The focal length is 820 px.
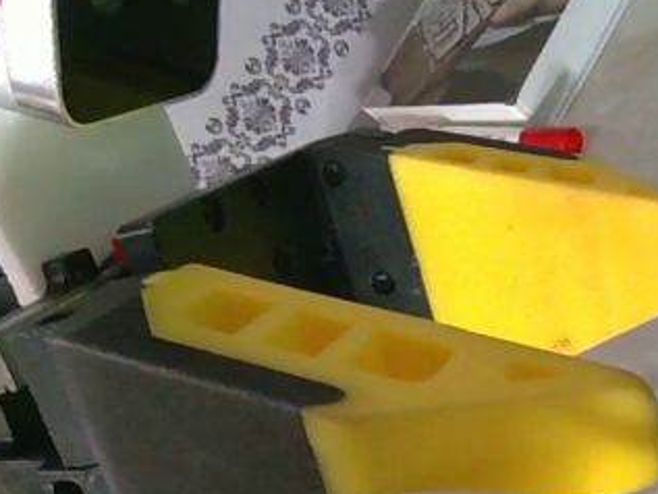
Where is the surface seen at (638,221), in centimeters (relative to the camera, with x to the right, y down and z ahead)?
(5.5, -0.4, 14.8)

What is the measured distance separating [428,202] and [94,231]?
66 mm

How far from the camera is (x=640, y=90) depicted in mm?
481

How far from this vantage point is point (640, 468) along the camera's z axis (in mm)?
87

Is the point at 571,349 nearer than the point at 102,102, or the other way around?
the point at 102,102

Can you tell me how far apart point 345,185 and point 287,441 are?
0.10m

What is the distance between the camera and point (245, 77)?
0.71m

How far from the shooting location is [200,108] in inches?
27.38

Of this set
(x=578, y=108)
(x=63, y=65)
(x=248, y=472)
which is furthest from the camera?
(x=578, y=108)

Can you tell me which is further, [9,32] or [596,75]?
[596,75]

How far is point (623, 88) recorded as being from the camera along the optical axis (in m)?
0.49

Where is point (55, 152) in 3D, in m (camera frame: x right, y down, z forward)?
(-0.048, -0.016, 0.145)

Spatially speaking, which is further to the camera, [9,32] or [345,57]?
[345,57]

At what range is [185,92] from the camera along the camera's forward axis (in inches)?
5.81

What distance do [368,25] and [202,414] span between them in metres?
0.69

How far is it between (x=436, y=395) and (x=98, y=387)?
0.04 meters

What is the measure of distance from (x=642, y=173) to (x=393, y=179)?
0.32m

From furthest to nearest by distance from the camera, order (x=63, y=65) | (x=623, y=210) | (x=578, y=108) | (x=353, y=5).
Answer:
(x=353, y=5) → (x=578, y=108) → (x=623, y=210) → (x=63, y=65)

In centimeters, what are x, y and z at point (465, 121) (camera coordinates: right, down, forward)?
(8.9, -8.1, 54.8)

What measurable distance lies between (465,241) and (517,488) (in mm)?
87

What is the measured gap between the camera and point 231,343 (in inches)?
3.75

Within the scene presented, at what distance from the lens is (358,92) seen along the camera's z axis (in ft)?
2.47

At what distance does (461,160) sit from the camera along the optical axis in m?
0.17
